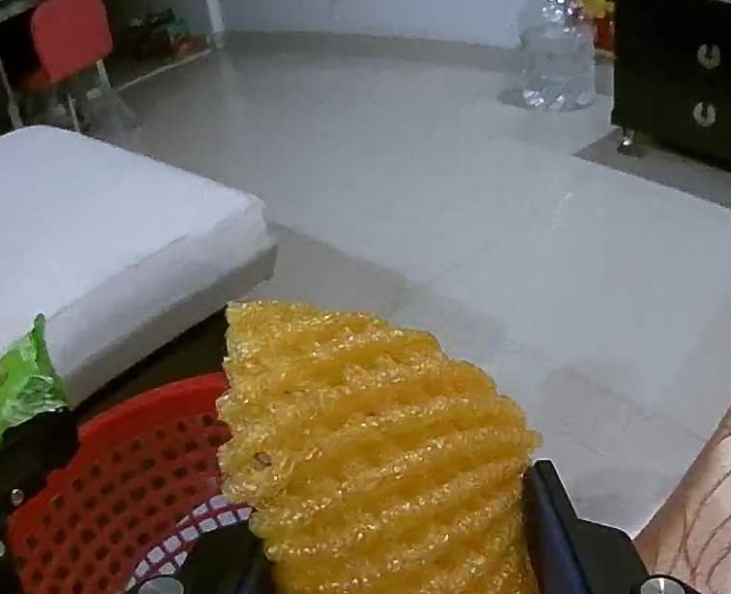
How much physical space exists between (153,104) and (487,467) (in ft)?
9.55

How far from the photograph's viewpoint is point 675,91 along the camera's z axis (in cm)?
118.4

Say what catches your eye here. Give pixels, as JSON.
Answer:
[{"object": "yellow foam fruit net", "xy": [390, 503]}]

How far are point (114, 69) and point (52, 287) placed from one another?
3.82 meters

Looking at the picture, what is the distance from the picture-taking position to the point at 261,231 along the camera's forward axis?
0.54 metres

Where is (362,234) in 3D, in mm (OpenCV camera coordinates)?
(-8, -134, 1289)

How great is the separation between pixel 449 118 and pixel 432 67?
567mm

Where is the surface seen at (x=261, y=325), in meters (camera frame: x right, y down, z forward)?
(-0.020, 0.005, 0.115)

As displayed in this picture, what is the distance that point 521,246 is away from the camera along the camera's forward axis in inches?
45.01

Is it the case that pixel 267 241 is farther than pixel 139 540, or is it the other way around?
pixel 267 241

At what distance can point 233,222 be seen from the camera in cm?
52.0

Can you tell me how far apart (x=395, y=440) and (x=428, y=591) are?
0.088 ft

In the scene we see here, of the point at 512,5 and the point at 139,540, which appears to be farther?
the point at 512,5

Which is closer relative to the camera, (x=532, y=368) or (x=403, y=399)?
(x=403, y=399)

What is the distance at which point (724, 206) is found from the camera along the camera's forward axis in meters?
1.14

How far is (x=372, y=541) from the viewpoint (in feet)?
0.30

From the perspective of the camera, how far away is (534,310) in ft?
3.25

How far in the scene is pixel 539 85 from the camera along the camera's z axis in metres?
1.71
